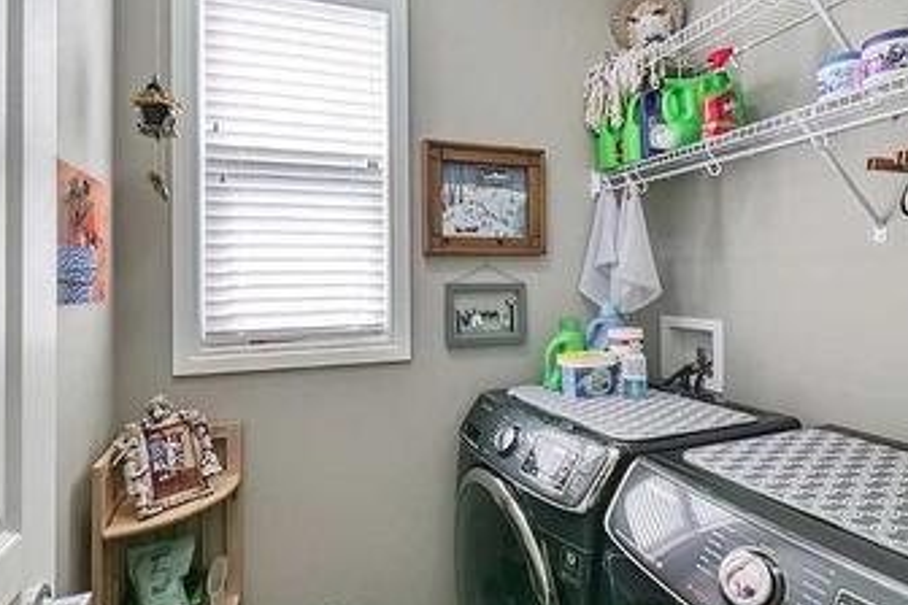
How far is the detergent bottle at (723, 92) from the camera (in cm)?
163.0
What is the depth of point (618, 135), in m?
1.917
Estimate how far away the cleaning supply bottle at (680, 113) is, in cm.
169.5
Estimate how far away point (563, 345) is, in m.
1.915
